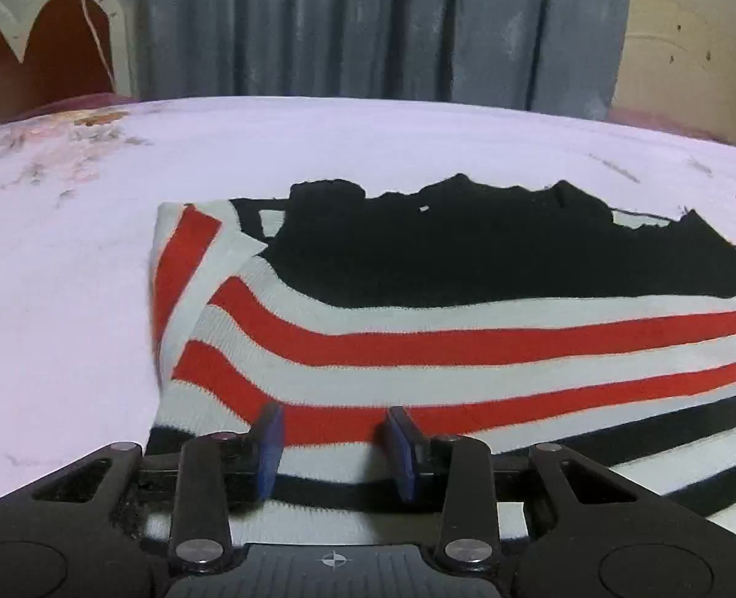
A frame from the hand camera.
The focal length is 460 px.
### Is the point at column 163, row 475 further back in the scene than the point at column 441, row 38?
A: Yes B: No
B

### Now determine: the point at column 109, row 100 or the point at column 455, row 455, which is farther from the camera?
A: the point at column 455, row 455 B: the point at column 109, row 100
B

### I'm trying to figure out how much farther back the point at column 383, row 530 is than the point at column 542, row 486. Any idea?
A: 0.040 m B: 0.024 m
A

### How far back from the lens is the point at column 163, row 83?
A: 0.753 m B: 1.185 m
B

